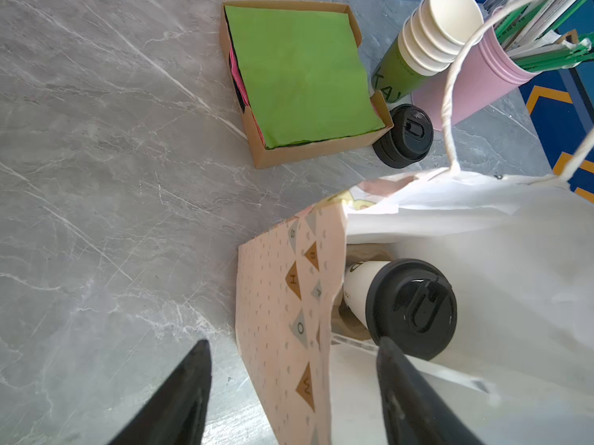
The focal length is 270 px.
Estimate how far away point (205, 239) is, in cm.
33.4
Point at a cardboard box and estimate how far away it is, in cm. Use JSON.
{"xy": [266, 158], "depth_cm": 35.2}
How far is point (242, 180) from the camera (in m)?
0.368
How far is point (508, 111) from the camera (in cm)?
60.1
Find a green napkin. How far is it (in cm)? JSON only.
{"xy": [303, 73], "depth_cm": 38.5}
